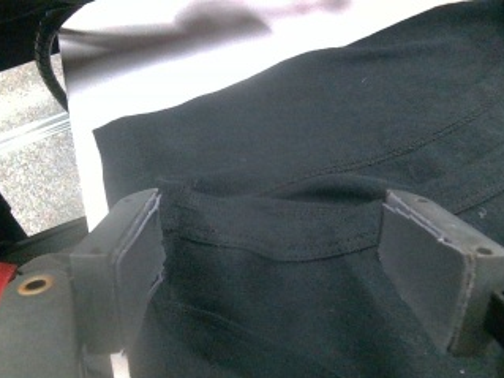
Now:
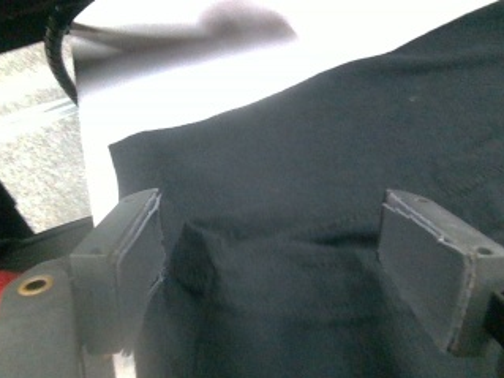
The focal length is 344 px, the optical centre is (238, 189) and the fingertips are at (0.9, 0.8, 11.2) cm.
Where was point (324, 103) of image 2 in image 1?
[286, 86]
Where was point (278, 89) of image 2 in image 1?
[245, 77]
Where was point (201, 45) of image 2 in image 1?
[179, 43]
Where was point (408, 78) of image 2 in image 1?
[359, 64]
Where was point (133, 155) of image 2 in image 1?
[115, 137]
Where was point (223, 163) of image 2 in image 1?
[199, 141]
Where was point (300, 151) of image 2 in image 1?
[269, 127]
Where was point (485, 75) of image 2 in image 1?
[426, 61]
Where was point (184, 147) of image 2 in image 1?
[162, 127]
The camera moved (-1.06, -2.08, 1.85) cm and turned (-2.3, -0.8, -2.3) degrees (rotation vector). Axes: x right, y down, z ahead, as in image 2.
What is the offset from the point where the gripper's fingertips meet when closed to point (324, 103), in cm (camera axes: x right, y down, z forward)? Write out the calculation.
In image 1: (286, 86)
Lens distortion: small
Without the rotation = (286, 86) rotated by (2.3, 0.8, 2.3) degrees = (296, 73)
Disparity in y = 73 - 103 = -30 px
Pixels from centre = 73 - 189 = -116 px
Depth = (focal length * move down - pixels from centre * move ahead) / disparity = (344 * (-2.08) - (-116) * 1.85) / (-30) = (-715.52 - (-214.6)) / (-30) = -500.92 / (-30) = 16.7 cm
Right of the camera = (x - centre x) * depth / focal length = (324 - 238) * 16.7 / 344 = 4.2 cm
Down from the camera = (y - centre y) * depth / focal length = (103 - 189) * 16.7 / 344 = -4.2 cm
Offset = (right, down, depth) - fingertips = (4.2, -4.2, 16.7) - (0.9, 0.8, 11.2) = (3.3, -5.0, 5.5) cm
Between the fingers? no
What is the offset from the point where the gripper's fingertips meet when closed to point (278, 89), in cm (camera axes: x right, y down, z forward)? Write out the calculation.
In image 1: (245, 77)
Lens distortion: small
Without the rotation = (245, 77) rotated by (2.3, 0.8, 2.3) degrees = (255, 62)
Disparity in y = 62 - 89 = -27 px
Pixels from centre = 62 - 189 = -127 px
Depth = (focal length * move down - pixels from centre * move ahead) / disparity = (344 * (-2.08) - (-127) * 1.85) / (-27) = (-715.52 - (-234.95)) / (-27) = -480.57 / (-27) = 17.8 cm
Right of the camera = (x - centre x) * depth / focal length = (278 - 238) * 17.8 / 344 = 2.1 cm
Down from the camera = (y - centre y) * depth / focal length = (89 - 189) * 17.8 / 344 = -5.2 cm
Offset = (right, down, depth) - fingertips = (2.1, -5.2, 17.8) - (0.9, 0.8, 11.2) = (1.2, -6.0, 6.6) cm
Between the fingers? no
